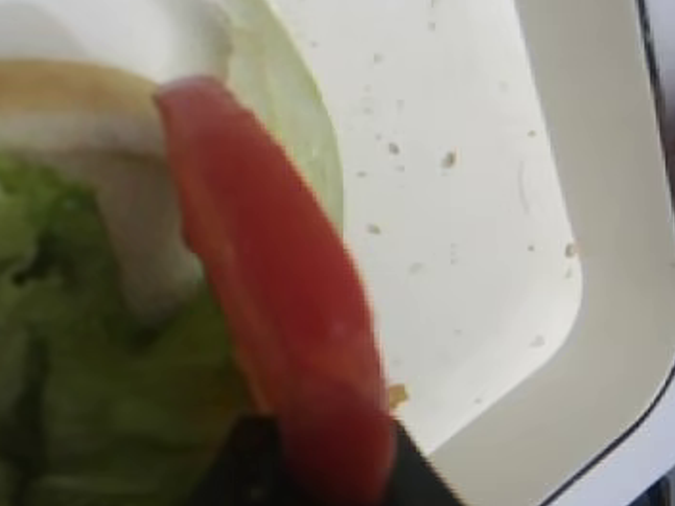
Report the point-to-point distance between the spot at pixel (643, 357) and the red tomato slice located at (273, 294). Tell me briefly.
Estimated: 14.6 cm.

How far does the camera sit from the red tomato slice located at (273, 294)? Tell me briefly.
Roughly 10.1 cm.

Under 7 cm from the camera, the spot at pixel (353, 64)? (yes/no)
No

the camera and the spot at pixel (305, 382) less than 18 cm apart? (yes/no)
Yes

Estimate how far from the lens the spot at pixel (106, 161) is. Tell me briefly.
13.7 cm or so.

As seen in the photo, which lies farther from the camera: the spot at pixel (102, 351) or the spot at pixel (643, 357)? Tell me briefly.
The spot at pixel (643, 357), by depth.

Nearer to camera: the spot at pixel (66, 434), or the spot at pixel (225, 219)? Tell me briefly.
That would be the spot at pixel (225, 219).

